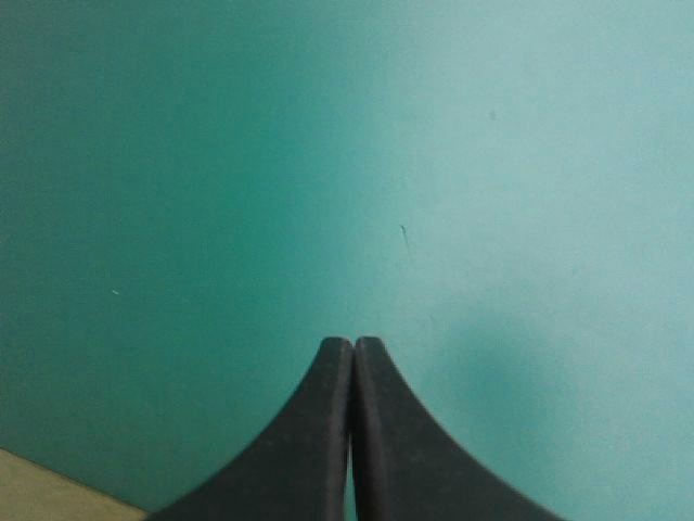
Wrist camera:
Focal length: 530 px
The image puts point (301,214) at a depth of 355 millimetres.
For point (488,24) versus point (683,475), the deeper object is point (488,24).
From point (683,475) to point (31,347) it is 413 millimetres.
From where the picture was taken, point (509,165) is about 327 millimetres away.
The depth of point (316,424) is 82 millimetres.
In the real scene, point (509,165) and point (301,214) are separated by 134 millimetres, point to point.
